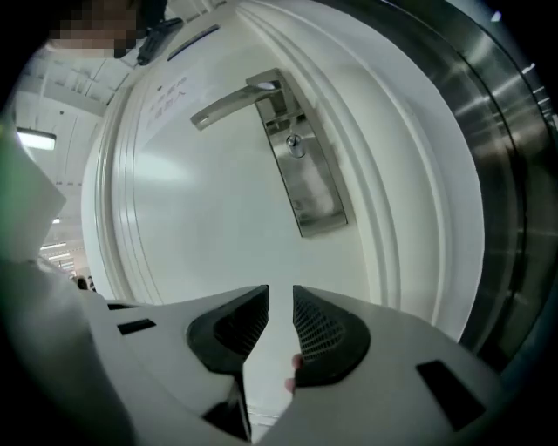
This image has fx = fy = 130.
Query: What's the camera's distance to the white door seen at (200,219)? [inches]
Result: 8.9 in
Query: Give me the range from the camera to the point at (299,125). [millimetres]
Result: 172 mm
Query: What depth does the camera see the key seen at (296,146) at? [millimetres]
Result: 176 mm
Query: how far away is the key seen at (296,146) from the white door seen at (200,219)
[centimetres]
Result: 20.9 cm
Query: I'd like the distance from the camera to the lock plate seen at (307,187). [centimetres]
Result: 18.1 cm
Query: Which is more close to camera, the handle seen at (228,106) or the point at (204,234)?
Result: the handle seen at (228,106)
